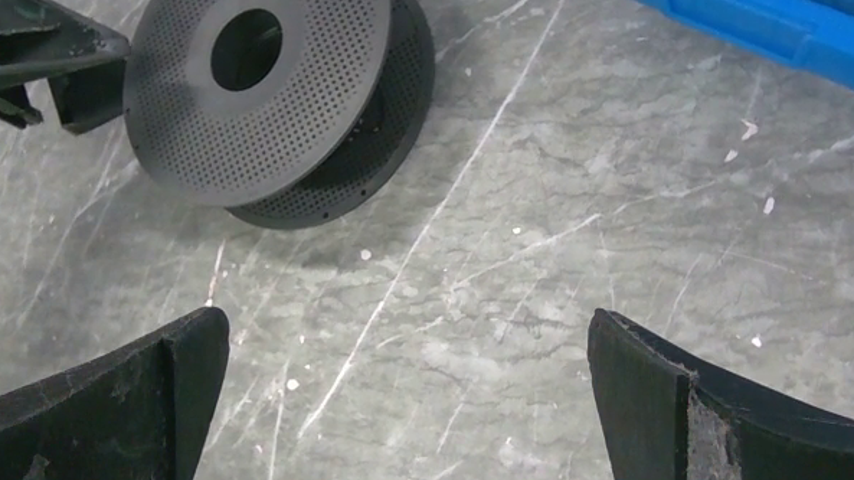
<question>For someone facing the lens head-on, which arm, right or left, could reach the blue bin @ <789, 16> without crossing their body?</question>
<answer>left</answer>
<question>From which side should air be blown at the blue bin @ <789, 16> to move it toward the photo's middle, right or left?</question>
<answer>right</answer>
